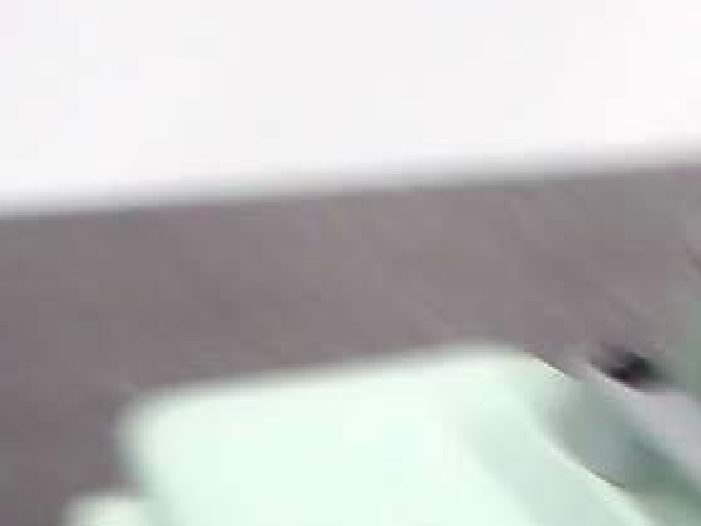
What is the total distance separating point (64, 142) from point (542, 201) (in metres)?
0.326

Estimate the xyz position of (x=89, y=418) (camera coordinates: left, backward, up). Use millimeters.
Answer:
(119, -527, -71)

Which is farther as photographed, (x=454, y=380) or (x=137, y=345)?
(x=137, y=345)

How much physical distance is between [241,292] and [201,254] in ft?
0.175

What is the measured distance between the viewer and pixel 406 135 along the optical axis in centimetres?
80.6

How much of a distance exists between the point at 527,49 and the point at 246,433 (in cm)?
50.8

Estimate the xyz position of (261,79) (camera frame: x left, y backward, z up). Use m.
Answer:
(0.056, -0.746, 0.117)

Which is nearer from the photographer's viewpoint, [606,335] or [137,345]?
[137,345]

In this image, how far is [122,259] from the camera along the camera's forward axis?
0.677 m

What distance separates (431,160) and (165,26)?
0.706ft

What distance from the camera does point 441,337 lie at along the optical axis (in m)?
0.623

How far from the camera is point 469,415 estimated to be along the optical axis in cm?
38.9

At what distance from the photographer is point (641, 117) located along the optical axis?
0.875 metres

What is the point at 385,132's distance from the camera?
0.798 meters

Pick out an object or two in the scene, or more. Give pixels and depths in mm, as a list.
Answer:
- flat griddle lid (408,494): 346 mm

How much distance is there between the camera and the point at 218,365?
579 mm

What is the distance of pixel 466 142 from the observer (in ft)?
2.713

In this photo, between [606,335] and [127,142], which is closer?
[606,335]
